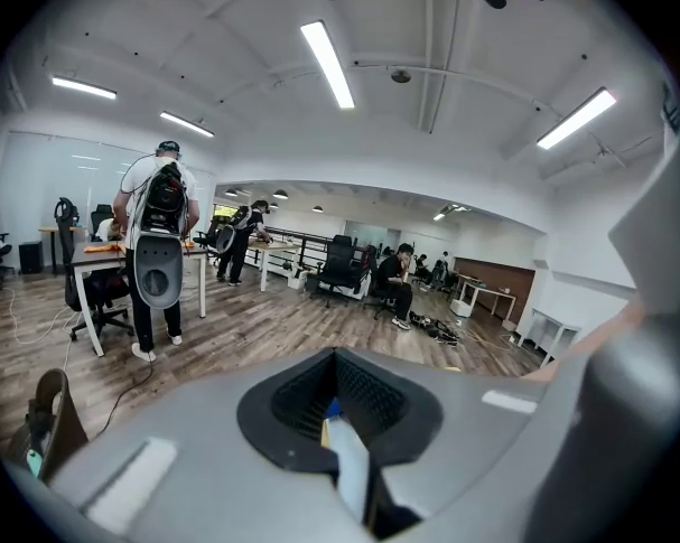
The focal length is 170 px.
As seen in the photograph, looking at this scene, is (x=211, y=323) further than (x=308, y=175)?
No

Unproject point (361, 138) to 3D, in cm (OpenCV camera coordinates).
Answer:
(44.2, -261.2, 276.7)

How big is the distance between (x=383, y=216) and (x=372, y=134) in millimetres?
2799

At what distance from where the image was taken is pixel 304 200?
5.607 m

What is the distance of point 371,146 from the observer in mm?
2762

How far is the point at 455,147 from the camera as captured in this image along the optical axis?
2.347 meters

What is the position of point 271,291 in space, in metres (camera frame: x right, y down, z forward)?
(-1.198, 0.362, 2.824)

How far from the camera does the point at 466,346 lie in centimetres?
218.2

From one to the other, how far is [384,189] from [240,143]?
4.145 meters

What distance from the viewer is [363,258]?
3.066m

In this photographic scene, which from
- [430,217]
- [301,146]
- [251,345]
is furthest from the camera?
[430,217]

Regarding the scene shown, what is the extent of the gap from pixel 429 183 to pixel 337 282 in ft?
7.945

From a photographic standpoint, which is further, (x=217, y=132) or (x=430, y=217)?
(x=430, y=217)

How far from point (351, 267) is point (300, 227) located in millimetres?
3555

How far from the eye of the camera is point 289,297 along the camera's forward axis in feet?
9.078

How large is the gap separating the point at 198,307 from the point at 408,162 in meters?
4.033

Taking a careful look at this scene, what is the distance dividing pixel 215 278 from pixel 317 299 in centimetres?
196.4

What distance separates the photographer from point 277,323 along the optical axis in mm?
1946

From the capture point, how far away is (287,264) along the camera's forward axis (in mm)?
3731

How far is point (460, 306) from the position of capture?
345.7 centimetres

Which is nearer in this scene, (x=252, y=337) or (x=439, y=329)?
(x=252, y=337)

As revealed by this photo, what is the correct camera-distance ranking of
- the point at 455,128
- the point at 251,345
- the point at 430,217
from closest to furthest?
the point at 251,345, the point at 455,128, the point at 430,217

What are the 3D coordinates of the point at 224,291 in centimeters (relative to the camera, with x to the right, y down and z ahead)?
(-182.4, 33.5, 234.8)
